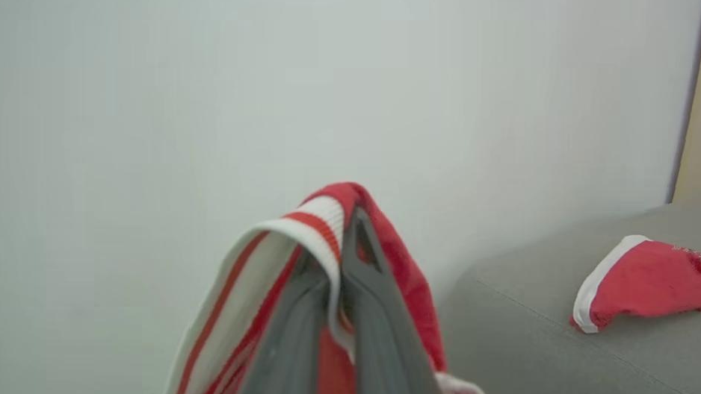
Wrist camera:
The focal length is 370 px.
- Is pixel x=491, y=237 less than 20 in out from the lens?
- No
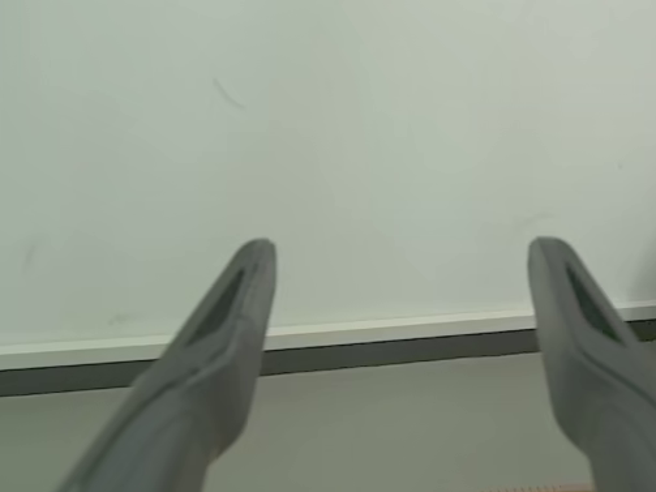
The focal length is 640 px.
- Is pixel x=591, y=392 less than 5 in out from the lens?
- Yes
